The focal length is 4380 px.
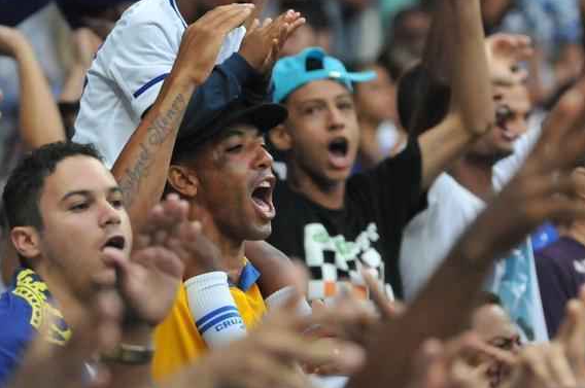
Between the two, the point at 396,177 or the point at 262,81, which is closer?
the point at 262,81

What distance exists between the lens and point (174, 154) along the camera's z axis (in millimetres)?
11660

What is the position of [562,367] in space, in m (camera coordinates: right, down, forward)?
(0.50, 0.32, 8.13)

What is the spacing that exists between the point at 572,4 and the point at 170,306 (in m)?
14.7

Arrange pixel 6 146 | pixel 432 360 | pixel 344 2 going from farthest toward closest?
1. pixel 344 2
2. pixel 6 146
3. pixel 432 360

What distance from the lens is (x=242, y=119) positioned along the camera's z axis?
38.1 feet

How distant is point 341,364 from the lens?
26.7 ft

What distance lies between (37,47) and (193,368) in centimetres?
1141

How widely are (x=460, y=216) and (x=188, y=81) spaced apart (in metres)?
3.67

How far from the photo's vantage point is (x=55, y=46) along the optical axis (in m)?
18.2

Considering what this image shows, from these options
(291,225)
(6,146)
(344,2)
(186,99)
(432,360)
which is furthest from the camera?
(344,2)

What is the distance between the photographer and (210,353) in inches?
276

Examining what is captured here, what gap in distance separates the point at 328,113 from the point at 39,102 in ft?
3.39

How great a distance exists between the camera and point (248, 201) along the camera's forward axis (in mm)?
11306

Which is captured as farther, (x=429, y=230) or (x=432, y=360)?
(x=429, y=230)

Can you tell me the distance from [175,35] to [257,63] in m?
0.60

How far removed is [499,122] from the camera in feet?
50.8

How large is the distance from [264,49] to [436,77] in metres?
3.46

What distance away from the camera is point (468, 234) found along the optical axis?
7.59 m

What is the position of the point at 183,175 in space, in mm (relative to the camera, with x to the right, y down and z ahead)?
(-288, -49, 11576)

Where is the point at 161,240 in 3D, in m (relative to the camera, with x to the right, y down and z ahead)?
(-0.25, 0.09, 8.48)

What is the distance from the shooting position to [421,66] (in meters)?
15.4

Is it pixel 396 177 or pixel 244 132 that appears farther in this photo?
pixel 396 177
